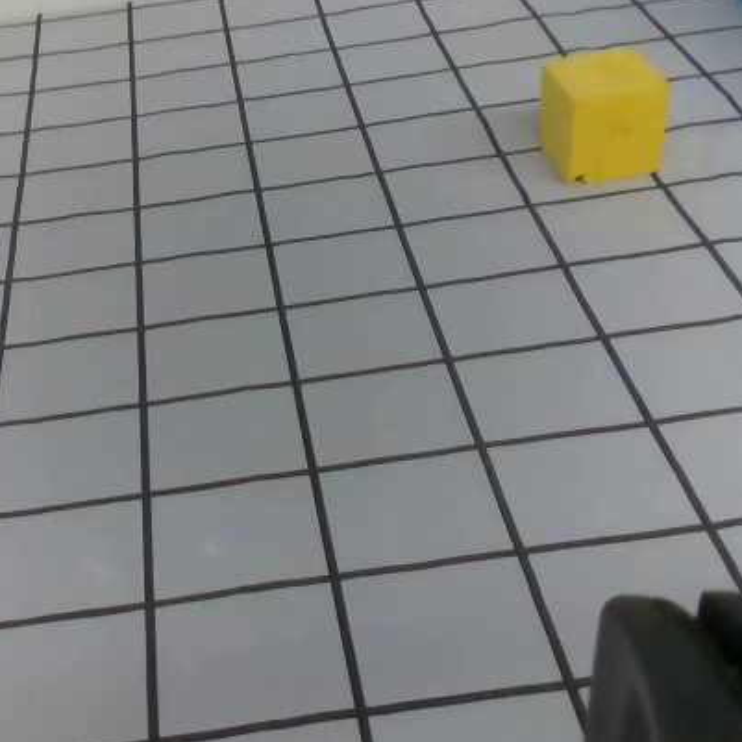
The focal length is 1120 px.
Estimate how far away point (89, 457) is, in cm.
35.0
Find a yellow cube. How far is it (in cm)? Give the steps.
Location: (604, 111)
Opposite edges: (604, 50), (604, 180)
Apparent size = 180 - 50 = 130 px
Actual size ≈ 5.3 cm
Depth = focal length × actual size / apparent size = 1120 × 5.3 / 130 = 45.7 cm
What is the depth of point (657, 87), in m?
0.43
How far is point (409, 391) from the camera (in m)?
0.36
